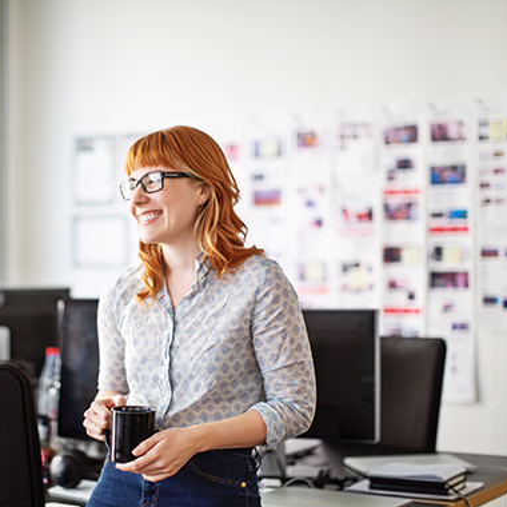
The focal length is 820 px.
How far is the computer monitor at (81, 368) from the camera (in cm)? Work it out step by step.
Opposite edges: (78, 299), (78, 440)
Actual size ≈ 36.6 cm
Size in pixels = 440 − 299 = 141 px
Distance = focal length × actual size / size in pixels = 820 × 36.6 / 141 = 212.9 cm
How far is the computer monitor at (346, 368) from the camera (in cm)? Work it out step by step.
Opposite edges: (341, 309), (341, 441)
Actual size ≈ 32.7 cm
Size in pixels = 441 − 309 = 132 px
Distance = focal length × actual size / size in pixels = 820 × 32.7 / 132 = 203.1 cm
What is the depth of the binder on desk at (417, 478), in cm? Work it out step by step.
Opposite edges: (367, 478), (466, 479)
Actual size ≈ 23.3 cm
Size in pixels = √((466 − 367)² + (479 − 478)²) = 99 px
Distance = focal length × actual size / size in pixels = 820 × 23.3 / 99 = 193.0 cm
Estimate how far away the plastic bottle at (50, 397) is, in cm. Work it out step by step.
Opposite edges: (51, 346), (44, 446)
Actual size ≈ 31.0 cm
Size in pixels = √((51 − 44)² + (446 − 346)²) = 100 px
Distance = focal length × actual size / size in pixels = 820 × 31.0 / 100 = 254.2 cm
